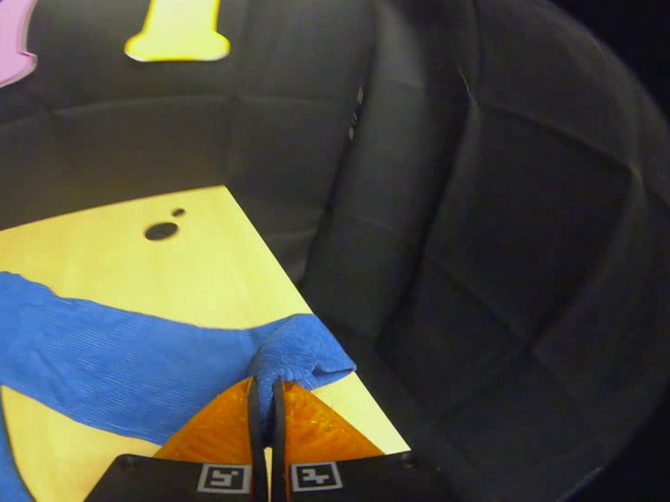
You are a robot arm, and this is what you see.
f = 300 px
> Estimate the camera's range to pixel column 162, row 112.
42 cm
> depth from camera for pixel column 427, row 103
57 cm
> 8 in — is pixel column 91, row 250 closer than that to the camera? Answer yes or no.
no
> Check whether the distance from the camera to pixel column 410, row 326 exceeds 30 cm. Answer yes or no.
yes
